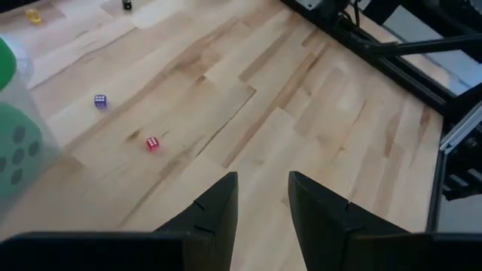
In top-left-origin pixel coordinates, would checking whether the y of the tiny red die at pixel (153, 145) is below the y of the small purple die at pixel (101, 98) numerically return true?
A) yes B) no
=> B)
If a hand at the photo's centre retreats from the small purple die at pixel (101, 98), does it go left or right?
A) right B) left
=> A)
